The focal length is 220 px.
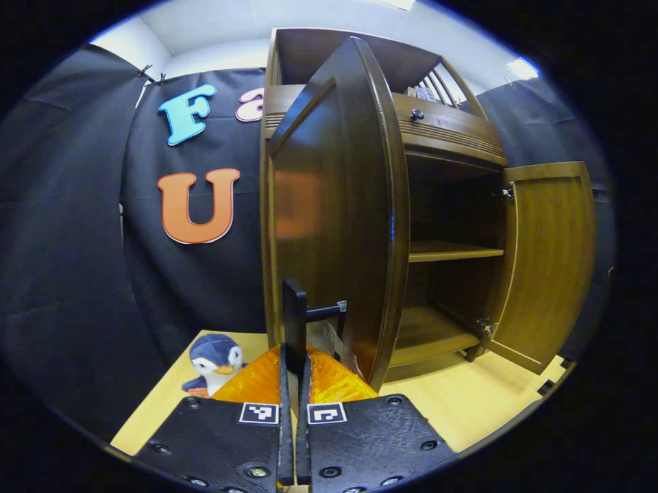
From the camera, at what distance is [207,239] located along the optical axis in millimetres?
664

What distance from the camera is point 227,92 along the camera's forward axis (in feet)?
2.06

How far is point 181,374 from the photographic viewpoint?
1.215ft

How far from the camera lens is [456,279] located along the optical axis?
58.1 cm

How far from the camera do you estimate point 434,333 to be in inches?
20.19

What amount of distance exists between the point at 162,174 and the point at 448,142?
86.7 cm

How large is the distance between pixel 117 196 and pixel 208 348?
25.53 inches

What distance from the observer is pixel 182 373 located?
37.7 cm

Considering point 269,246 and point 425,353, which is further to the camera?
point 425,353

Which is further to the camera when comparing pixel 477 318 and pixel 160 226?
pixel 160 226

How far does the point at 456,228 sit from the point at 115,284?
107.9 centimetres

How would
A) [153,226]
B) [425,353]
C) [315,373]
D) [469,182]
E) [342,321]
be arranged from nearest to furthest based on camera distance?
[315,373] → [342,321] → [425,353] → [469,182] → [153,226]

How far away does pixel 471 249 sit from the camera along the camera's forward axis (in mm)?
405

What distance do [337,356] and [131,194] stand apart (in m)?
0.85

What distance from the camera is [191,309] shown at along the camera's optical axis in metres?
0.67

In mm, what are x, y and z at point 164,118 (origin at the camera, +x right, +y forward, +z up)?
(-629, 542, 599)

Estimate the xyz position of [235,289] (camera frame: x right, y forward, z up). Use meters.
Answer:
(-0.327, 0.708, -0.173)

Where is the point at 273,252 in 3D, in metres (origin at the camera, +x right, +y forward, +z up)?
(-0.084, 0.323, -0.010)

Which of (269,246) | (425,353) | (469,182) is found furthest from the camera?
(469,182)

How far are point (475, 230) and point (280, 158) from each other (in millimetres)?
518

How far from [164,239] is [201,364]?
56.3 centimetres

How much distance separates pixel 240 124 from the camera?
2.166ft

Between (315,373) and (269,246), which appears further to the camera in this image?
(269,246)
